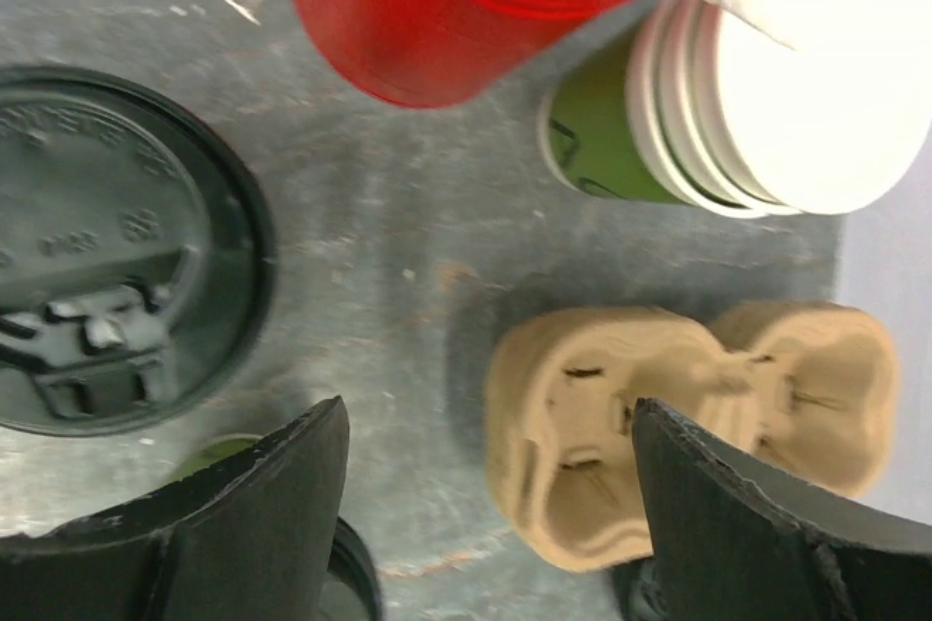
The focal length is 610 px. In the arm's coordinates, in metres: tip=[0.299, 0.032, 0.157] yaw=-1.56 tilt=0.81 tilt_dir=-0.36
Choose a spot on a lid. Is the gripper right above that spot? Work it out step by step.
Lid: pixel (88, 241)
Where the gripper would land: (379, 335)
Gap right in the image ≈ -0.089 m
Gap up in the image ≈ 0.041 m
Image right, in the arm's axes = (cos(yaw), sin(yaw)) = (cos(-1.56), sin(-1.56)) = (0.011, -1.000)
Image up, in the arm's axes = (-sin(yaw), cos(yaw)) = (1.000, 0.011)
Move = gap right × image right + gap up × image up = -0.089 × (0.011, -1.000) + 0.041 × (1.000, 0.011) = (0.040, 0.089) m
Goal = tip + move = (0.299, 0.032) + (0.040, 0.089) = (0.339, 0.121) m
Distance to move = √(0.040² + 0.089²) = 0.098 m
Lined up (within 0.02 m)? 0.098 ≥ 0.02, so no
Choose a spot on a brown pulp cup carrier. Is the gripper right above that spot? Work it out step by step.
Brown pulp cup carrier: pixel (589, 360)
Where the gripper would land: (379, 335)
Gap right in the image ≈ 0.073 m
Gap up in the image ≈ -0.005 m
Image right, in the arm's axes = (cos(yaw), sin(yaw)) = (cos(-1.56), sin(-1.56)) = (0.011, -1.000)
Image up, in the arm's axes = (-sin(yaw), cos(yaw)) = (1.000, 0.011)
Move = gap right × image right + gap up × image up = 0.073 × (0.011, -1.000) + (-0.005) × (1.000, 0.011) = (-0.004, -0.073) m
Goal = tip + move = (0.299, 0.032) + (-0.004, -0.073) = (0.295, -0.041) m
Distance to move = √((-0.004)² + (-0.073)²) = 0.073 m
Lined up (within 0.02 m)? 0.073 ≥ 0.02, so no
